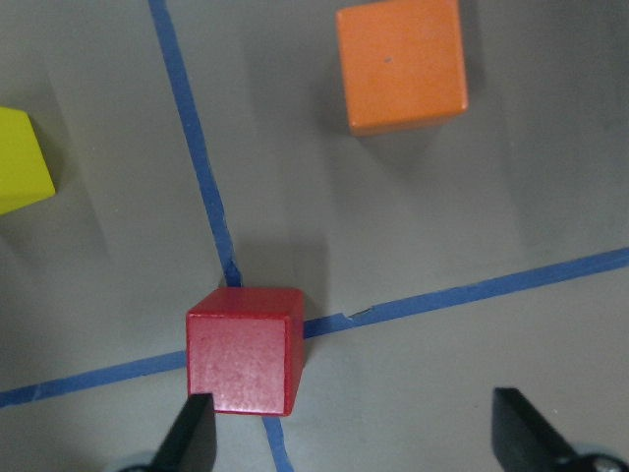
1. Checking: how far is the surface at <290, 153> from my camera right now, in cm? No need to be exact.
24cm
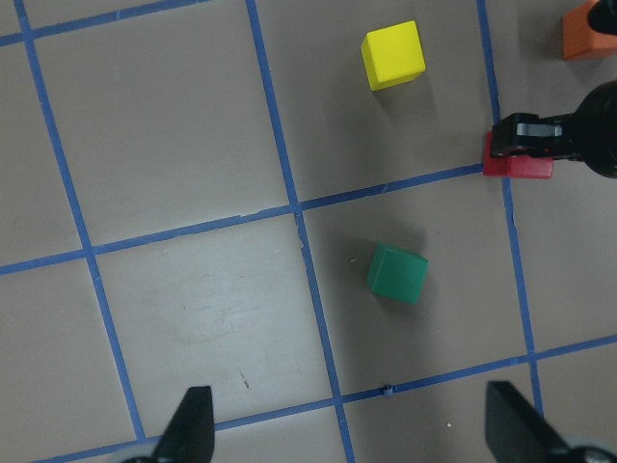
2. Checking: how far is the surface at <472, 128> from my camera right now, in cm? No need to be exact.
50cm
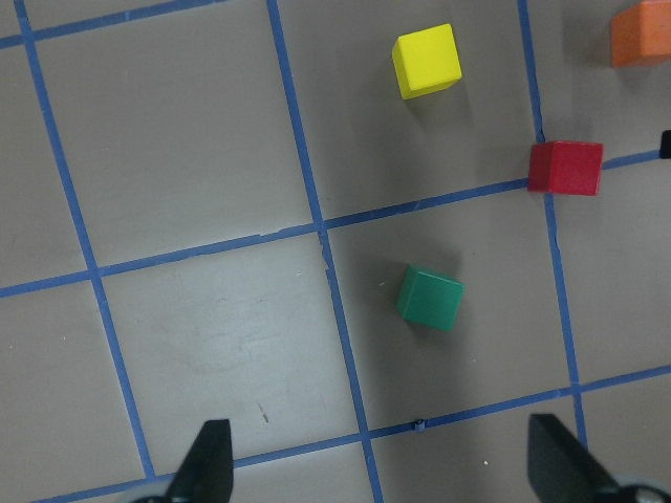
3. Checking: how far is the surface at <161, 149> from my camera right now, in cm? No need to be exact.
49cm
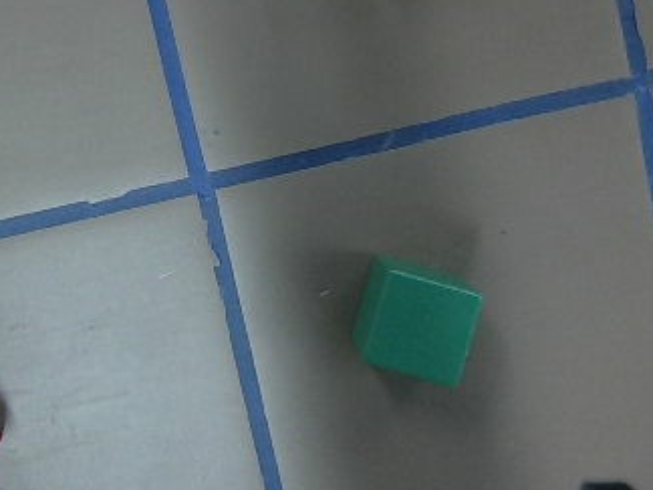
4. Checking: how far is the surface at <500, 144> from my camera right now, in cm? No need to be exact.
52cm
